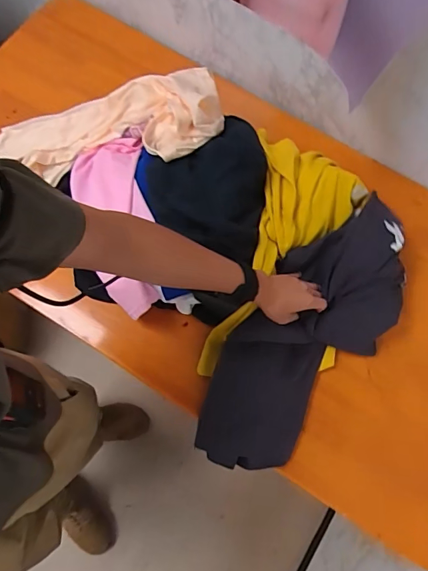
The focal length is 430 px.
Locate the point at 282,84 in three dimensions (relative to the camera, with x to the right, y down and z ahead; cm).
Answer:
(13.1, -38.6, 82.4)

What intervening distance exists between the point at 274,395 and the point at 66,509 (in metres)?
0.742

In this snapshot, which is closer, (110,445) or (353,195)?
(353,195)

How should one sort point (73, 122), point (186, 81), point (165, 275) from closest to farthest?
point (165, 275), point (186, 81), point (73, 122)

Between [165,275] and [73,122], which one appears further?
[73,122]

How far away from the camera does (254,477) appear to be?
1.330m

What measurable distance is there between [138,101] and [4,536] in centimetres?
69.0

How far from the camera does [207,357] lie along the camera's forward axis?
700mm

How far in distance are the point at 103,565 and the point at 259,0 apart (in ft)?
4.749

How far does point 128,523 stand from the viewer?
4.285 feet

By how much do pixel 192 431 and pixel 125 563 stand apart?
41.4 cm

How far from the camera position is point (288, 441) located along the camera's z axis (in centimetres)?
66.6

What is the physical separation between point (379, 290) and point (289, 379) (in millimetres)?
204

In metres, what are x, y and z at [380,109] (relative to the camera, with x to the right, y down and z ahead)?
(0.279, -0.296, 0.719)

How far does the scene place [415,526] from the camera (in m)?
0.657

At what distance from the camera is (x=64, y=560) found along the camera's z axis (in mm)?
1230

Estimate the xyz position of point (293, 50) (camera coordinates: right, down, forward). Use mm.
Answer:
(138, -406, 742)

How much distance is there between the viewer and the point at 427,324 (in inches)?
29.32

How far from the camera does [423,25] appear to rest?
57.8 cm

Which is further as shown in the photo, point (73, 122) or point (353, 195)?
point (73, 122)

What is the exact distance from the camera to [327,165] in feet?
2.307

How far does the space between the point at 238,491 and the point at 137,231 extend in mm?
1113

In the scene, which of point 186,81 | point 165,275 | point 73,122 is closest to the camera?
point 165,275
